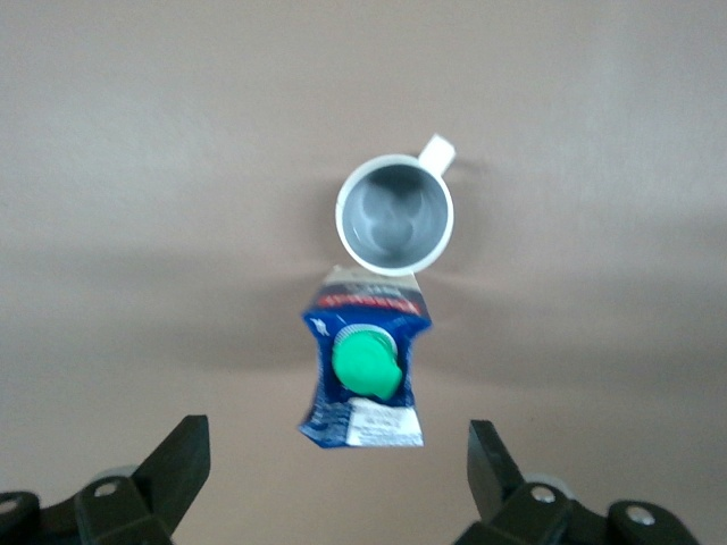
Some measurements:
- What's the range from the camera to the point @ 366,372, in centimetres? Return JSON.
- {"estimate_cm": 23.7}
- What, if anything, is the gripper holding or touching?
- The gripper is not holding or touching any object.
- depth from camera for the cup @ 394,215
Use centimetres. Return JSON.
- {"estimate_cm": 40.4}
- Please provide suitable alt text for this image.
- A white mug beside a blue package with a green cap on a beige surface, viewed from above between open gripper fingers.
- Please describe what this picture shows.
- The picture shows a white mug with a grey interior and a blue package with a green cap on a plain beige surface, with two black gripper fingers visible at the lower edge.
